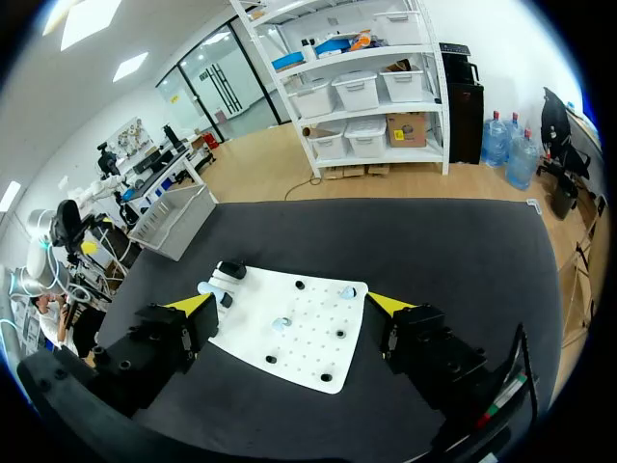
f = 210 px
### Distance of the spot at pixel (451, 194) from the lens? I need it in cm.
114.5 centimetres

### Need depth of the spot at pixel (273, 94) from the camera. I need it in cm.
303.3 centimetres

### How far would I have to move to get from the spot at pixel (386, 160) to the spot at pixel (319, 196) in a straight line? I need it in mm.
621 millimetres

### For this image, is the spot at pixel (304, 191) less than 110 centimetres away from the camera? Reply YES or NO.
NO

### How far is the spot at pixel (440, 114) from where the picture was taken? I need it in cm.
106.3 centimetres

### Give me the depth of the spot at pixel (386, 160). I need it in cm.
142.7 centimetres

